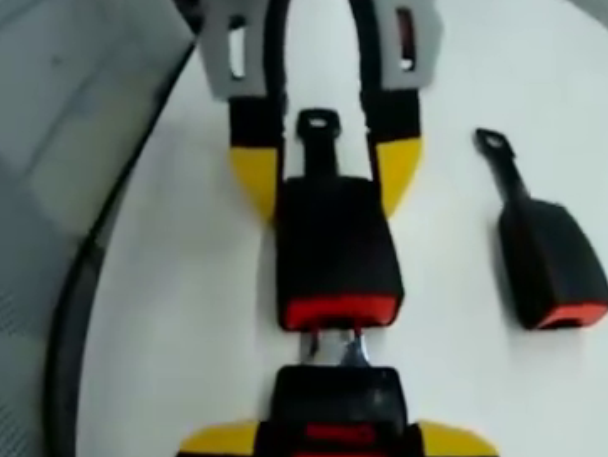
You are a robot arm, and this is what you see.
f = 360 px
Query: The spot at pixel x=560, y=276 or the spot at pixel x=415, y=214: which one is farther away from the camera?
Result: the spot at pixel x=415, y=214
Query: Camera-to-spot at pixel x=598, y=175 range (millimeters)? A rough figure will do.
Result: 233 mm
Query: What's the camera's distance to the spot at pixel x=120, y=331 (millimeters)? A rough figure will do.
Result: 150 mm
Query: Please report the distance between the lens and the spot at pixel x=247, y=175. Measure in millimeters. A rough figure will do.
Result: 159 mm
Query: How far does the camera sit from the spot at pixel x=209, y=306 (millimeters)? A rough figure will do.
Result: 159 mm
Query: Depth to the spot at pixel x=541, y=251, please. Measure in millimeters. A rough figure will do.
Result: 147 mm
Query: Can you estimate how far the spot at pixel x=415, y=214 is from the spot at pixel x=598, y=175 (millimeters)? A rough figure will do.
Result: 204 mm
